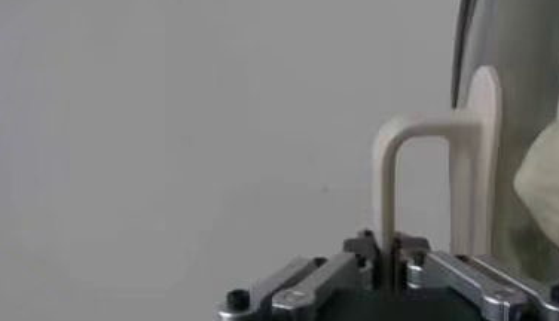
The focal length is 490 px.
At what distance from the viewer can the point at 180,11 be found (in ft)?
1.715

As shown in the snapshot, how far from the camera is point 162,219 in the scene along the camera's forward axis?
0.567 m

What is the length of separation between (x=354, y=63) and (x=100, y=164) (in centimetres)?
29.6

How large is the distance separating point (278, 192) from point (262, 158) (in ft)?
0.135

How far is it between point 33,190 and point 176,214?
0.521ft

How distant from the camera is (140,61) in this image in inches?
21.27

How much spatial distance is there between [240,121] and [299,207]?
4.44 inches

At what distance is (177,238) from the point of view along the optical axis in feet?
1.862

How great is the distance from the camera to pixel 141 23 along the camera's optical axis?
533 mm

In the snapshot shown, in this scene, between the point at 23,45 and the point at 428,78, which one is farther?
the point at 23,45

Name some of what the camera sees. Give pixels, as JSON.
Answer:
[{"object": "cream bar handle", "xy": [385, 180]}]

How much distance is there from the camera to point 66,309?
60.3 centimetres

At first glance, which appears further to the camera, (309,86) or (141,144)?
(141,144)

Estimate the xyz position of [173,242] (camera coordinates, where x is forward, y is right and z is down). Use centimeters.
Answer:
(56.9, -11.3, 8.9)

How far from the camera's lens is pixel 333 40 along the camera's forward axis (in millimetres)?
505

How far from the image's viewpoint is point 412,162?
0.518m

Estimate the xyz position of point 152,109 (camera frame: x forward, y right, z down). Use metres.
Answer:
(0.547, -0.133, -0.056)
